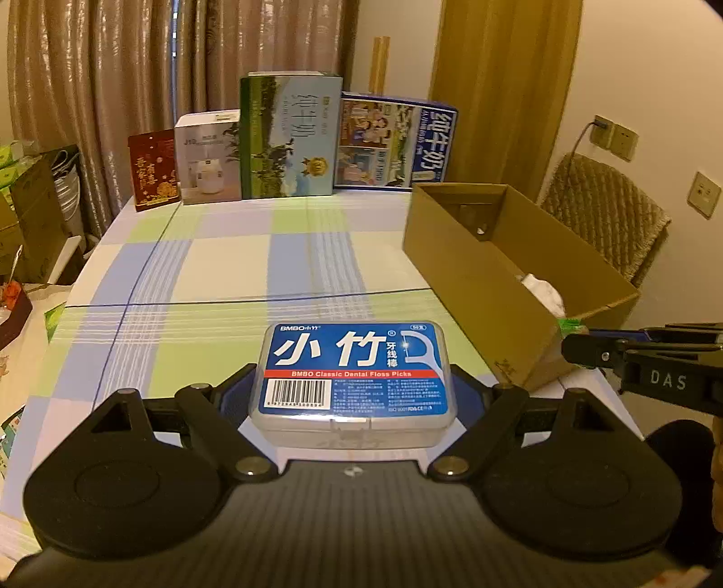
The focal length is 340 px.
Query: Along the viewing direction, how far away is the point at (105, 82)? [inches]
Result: roughly 38.9 in
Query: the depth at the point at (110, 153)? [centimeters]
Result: roughly 120.6 cm
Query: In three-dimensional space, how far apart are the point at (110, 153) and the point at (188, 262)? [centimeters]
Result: roughly 126.9 cm
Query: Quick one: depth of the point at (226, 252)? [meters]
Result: roughly 0.538 m
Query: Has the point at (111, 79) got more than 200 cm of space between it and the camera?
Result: no
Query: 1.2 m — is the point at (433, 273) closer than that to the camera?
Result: yes
